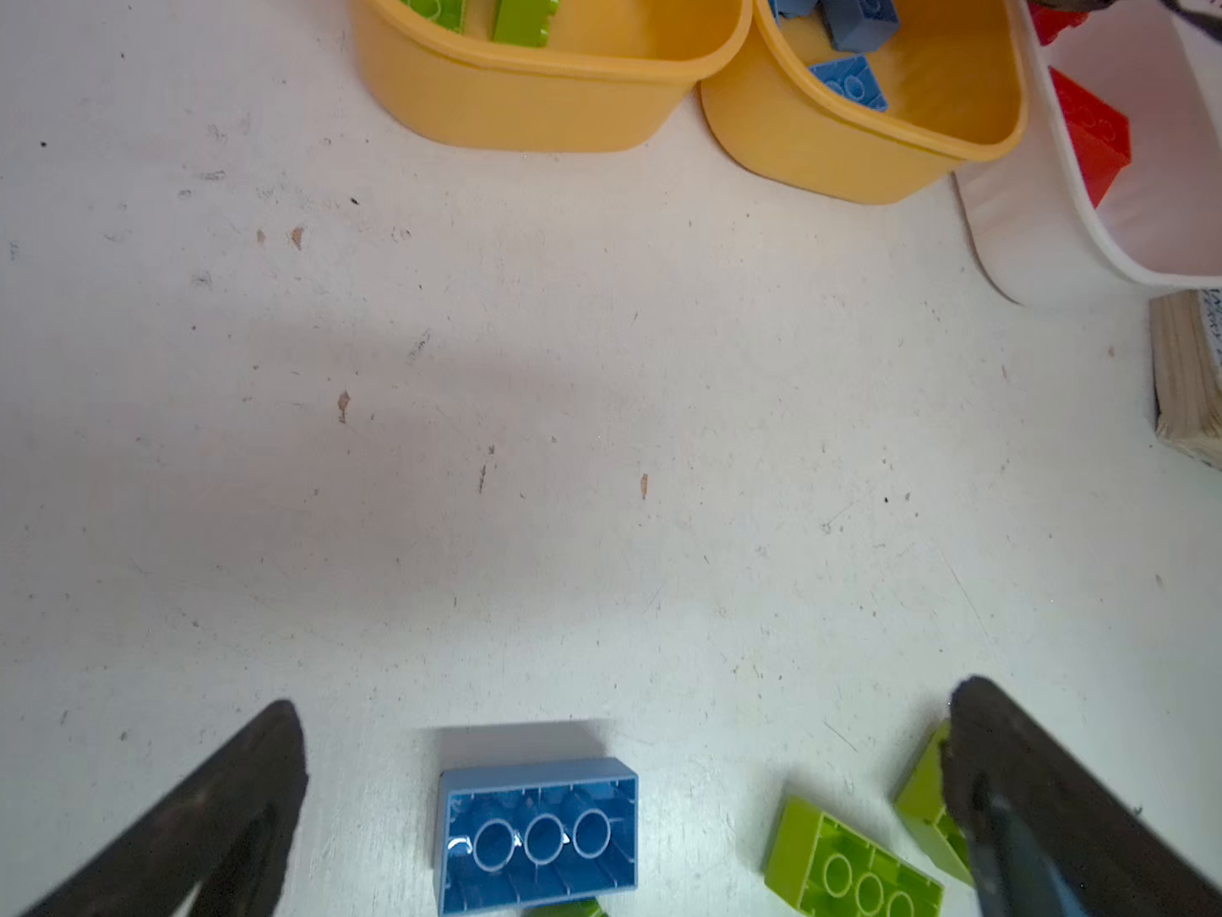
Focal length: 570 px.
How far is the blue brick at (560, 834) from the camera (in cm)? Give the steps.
True size: about 6.6 cm
Opposite edges: (435, 844), (636, 829)
Apparent size = sqrt((636 - 435)^2 + (844 - 829)^2) = 202 px
Distance from the camera = focal length * true size / apparent size = 570 * 6.6 / 202 = 18.6 cm
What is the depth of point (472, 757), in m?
0.197
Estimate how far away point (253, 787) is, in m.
0.077
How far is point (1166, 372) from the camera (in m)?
0.377
